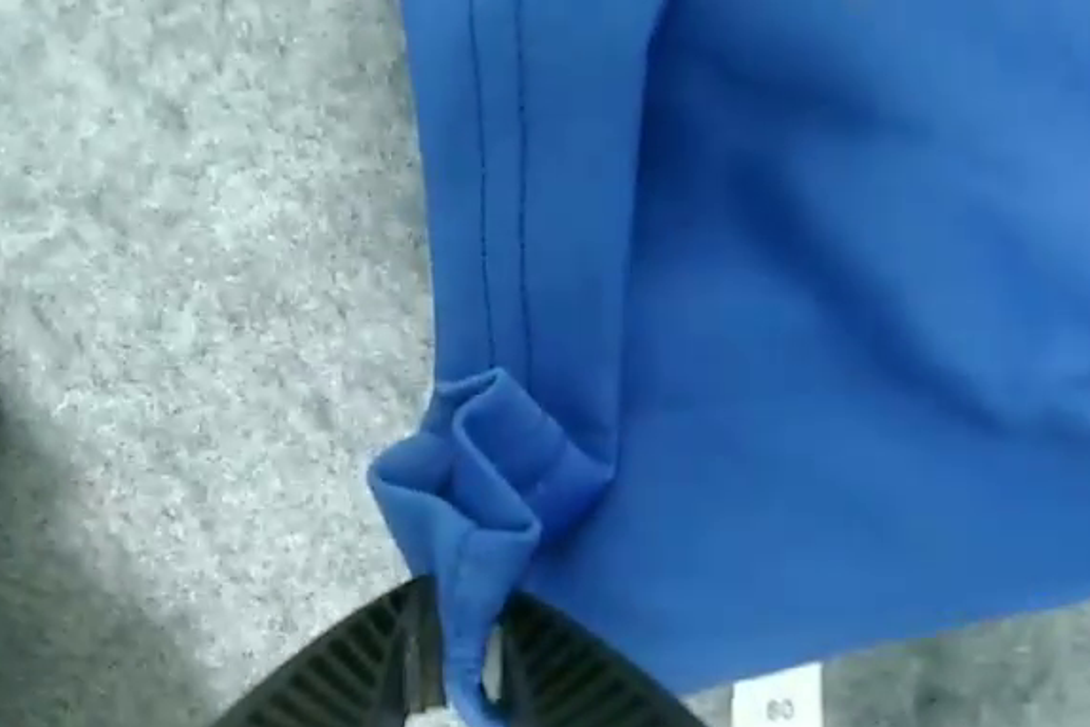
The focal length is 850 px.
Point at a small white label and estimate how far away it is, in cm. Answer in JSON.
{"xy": [777, 712], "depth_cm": 20.1}
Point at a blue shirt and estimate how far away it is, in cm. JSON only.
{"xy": [796, 285], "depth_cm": 15.8}
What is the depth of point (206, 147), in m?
0.160
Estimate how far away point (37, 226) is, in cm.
16.4
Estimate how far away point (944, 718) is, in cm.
20.1
